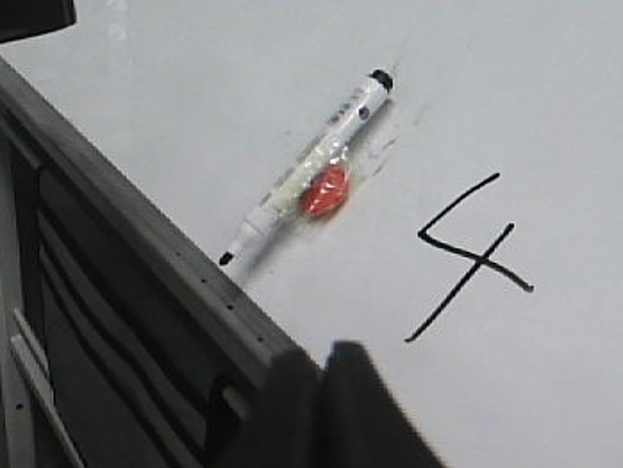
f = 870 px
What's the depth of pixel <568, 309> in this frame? 347 mm
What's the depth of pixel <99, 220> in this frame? 632 mm
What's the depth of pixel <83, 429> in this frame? 862 mm
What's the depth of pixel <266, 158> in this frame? 502 mm
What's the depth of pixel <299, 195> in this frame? 455 mm
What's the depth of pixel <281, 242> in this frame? 460 mm
